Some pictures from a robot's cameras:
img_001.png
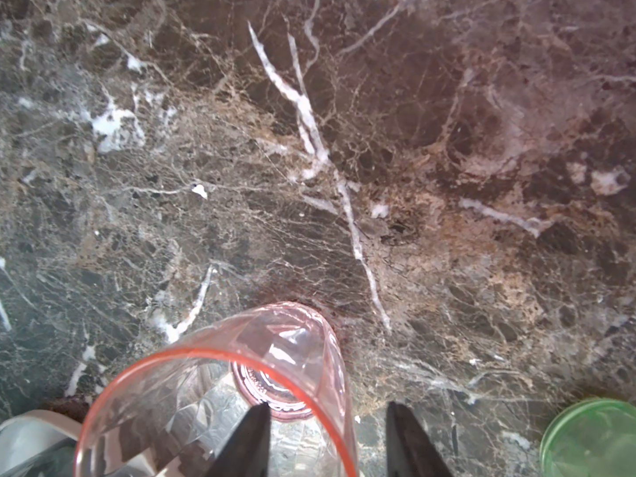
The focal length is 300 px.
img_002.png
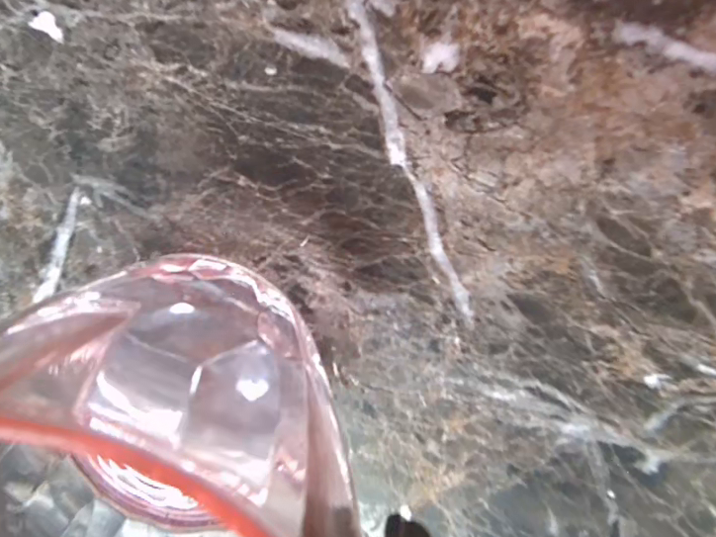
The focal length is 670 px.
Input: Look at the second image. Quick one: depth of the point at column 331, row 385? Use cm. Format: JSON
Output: {"value_cm": 17.9}
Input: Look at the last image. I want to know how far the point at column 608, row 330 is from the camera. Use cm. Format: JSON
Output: {"value_cm": 16.7}
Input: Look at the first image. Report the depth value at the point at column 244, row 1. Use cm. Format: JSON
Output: {"value_cm": 16.3}
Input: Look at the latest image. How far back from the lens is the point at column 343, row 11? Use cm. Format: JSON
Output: {"value_cm": 15.6}
